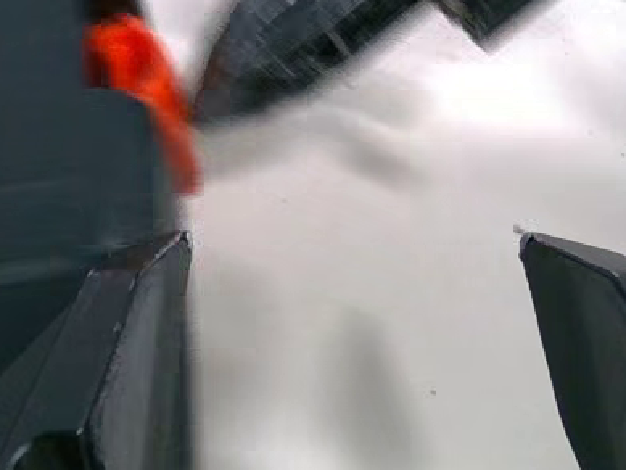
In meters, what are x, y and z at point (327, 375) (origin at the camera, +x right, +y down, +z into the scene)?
(0.003, 0.033, 0.151)

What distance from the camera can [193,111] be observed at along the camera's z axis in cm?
15.9

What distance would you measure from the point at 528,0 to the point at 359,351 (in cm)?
9.4

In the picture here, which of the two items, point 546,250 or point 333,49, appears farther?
point 333,49

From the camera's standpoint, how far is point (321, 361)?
153 millimetres

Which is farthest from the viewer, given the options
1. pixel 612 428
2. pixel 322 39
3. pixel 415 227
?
pixel 415 227

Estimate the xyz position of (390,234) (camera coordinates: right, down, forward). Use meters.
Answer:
(0.021, 0.000, 0.177)

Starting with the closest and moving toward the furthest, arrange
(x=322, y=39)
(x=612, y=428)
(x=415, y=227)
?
(x=612, y=428) → (x=322, y=39) → (x=415, y=227)

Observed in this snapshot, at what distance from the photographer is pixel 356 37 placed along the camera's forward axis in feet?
0.484

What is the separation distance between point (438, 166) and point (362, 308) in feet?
0.183

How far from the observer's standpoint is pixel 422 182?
18.9cm

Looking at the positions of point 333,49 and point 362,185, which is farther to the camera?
point 362,185

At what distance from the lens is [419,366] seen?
15.6cm

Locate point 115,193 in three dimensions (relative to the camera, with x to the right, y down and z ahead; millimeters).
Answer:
(-34, -7, 109)

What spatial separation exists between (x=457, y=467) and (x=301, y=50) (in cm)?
10.1

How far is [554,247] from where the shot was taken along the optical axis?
0.095 metres

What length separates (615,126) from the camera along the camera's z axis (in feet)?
0.701

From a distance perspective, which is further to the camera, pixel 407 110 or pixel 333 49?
pixel 407 110

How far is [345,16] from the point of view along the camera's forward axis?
0.142 metres

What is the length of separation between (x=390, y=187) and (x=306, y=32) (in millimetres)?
58

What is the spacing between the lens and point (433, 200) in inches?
7.31

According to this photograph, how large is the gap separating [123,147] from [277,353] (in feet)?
0.209
